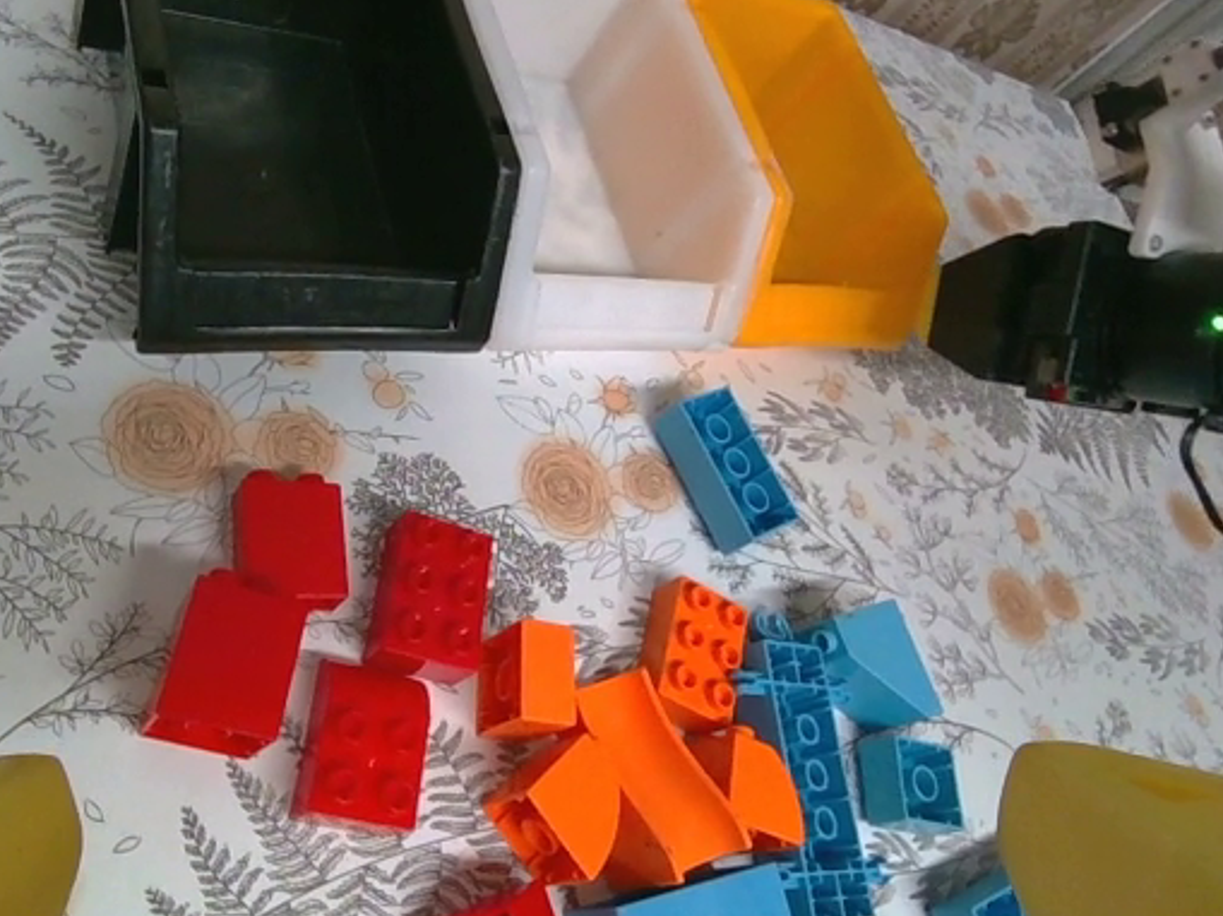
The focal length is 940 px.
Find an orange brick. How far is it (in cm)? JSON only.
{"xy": [525, 662], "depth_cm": 28.7}
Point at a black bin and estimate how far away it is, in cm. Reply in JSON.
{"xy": [315, 157], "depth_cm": 37.3}
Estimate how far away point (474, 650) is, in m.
0.294
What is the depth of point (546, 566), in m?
0.345
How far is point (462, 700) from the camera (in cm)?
30.6
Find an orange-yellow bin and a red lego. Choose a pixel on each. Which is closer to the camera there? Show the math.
Orange-yellow bin: pixel (861, 268), depth ≈ 48.8 cm
Red lego: pixel (364, 753), depth ≈ 26.5 cm
Depths: 26.5 < 48.8
Answer: red lego
